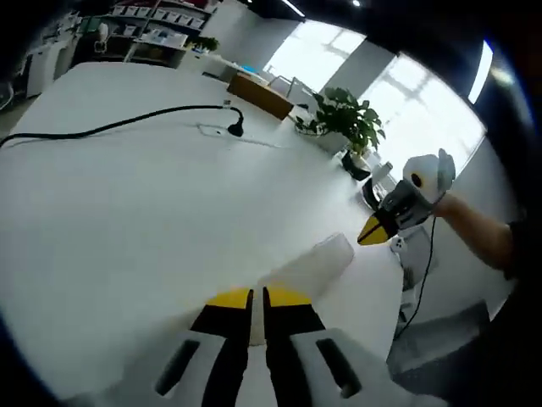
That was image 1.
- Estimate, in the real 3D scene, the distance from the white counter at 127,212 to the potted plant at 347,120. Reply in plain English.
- The distance separating the white counter at 127,212 and the potted plant at 347,120 is roughly 89.6 centimeters.
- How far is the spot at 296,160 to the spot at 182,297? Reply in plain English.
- The actual distance between the spot at 296,160 and the spot at 182,297 is close to 44.9 centimeters.
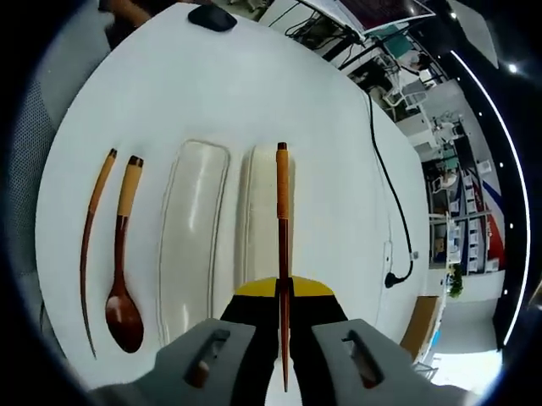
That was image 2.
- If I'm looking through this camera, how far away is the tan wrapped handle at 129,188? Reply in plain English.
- The estimated depth of the tan wrapped handle at 129,188 from the camera is 11.6 centimeters.
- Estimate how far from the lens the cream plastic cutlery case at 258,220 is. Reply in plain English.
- In camera coordinates, the cream plastic cutlery case at 258,220 has a depth of 17.2 centimeters.
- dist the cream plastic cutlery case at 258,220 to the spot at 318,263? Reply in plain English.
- The actual distance between the cream plastic cutlery case at 258,220 and the spot at 318,263 is close to 10.8 centimeters.
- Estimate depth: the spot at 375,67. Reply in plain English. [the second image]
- The z-distance from the camera to the spot at 375,67 is 147.8 centimeters.
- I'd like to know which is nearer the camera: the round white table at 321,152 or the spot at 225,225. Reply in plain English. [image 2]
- Measured from the camera, the closer of the round white table at 321,152 and the spot at 225,225 is the spot at 225,225.
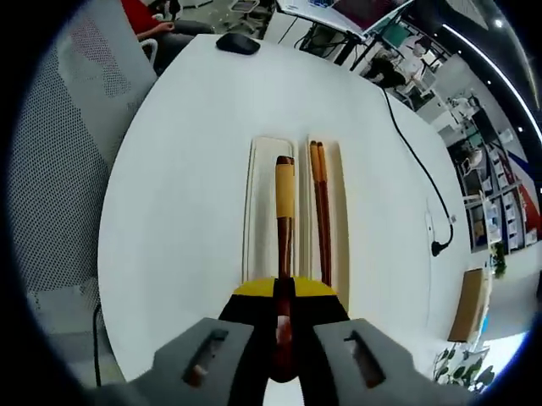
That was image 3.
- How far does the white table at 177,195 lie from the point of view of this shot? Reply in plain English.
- From the viewpoint of this photo, the white table at 177,195 is 16.9 centimeters away.
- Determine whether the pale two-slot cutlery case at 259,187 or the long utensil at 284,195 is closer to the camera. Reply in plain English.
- Of the pale two-slot cutlery case at 259,187 and the long utensil at 284,195, the shallower in depth is the long utensil.
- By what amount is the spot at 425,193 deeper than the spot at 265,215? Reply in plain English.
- The spot at 425,193 is farther from the camera than the spot at 265,215 by 15.2 centimeters.
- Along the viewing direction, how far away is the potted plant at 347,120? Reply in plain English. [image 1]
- The camera sees the potted plant at 347,120 at a depth of 72.4 centimeters.
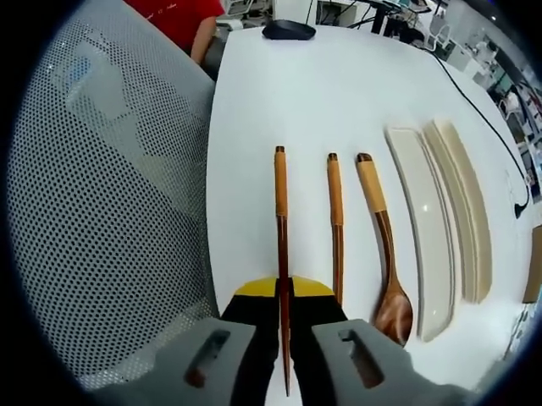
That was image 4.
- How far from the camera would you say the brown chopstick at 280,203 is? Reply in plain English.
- Seen from the camera, the brown chopstick at 280,203 lies at a depth of 13.8 centimeters.
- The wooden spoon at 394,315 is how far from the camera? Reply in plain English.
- Measured from the camera, the wooden spoon at 394,315 is 9.9 centimeters away.
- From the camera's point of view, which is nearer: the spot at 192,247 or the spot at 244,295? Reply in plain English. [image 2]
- Of the spot at 192,247 and the spot at 244,295, the one in front from the camera's view is the spot at 244,295.
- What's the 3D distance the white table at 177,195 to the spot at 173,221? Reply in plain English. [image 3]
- The straight-line distance between the white table at 177,195 and the spot at 173,221 is 3.0 centimeters.
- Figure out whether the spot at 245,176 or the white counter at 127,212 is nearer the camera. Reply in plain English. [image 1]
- Between the white counter at 127,212 and the spot at 245,176, the lens is nearest to the white counter at 127,212.
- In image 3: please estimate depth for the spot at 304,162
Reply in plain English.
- Along the camera's viewing axis, the spot at 304,162 is 22.8 centimeters out.
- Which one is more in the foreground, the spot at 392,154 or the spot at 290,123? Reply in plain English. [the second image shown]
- Looking at the spot at 392,154 and the spot at 290,123, the camera sits closer to the spot at 290,123.
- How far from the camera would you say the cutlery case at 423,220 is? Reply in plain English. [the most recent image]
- Seen from the camera, the cutlery case at 423,220 lies at a depth of 13.1 centimeters.
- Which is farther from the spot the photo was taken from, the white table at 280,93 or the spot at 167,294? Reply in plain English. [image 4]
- Comparing the spot at 167,294 and the white table at 280,93, the more distant object is the white table at 280,93.
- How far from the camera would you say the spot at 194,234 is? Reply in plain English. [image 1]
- The distance between the lens and the spot at 194,234 is 18.0 centimeters.
